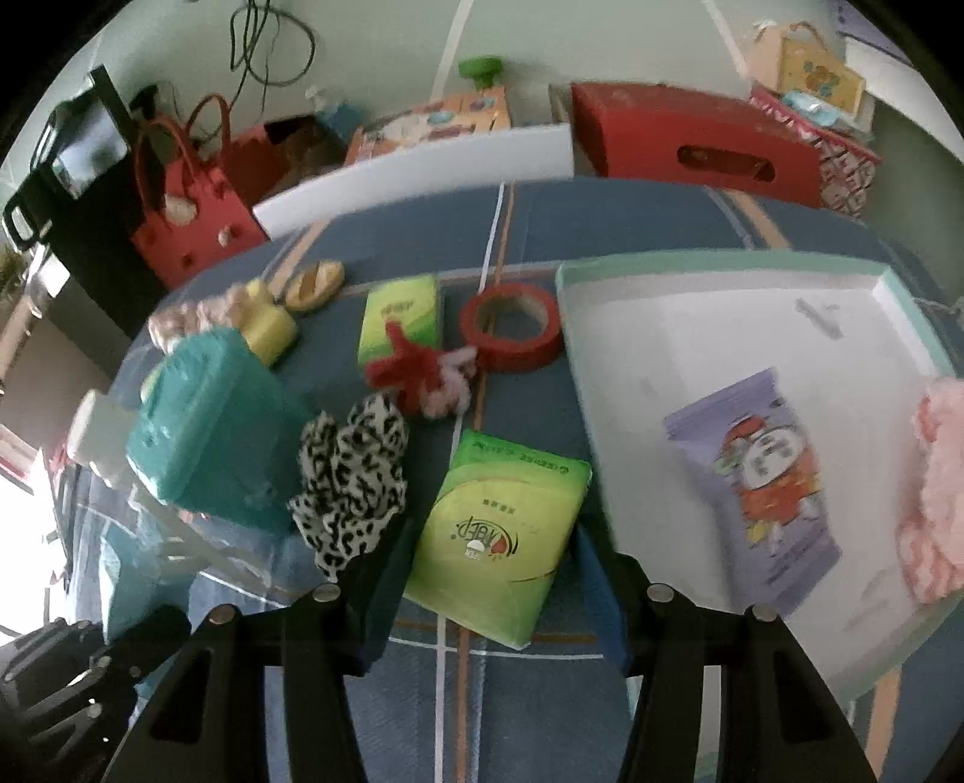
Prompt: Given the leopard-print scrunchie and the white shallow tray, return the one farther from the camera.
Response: The white shallow tray.

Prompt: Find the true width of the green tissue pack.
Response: ~45mm.

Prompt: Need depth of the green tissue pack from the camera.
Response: ~114mm.

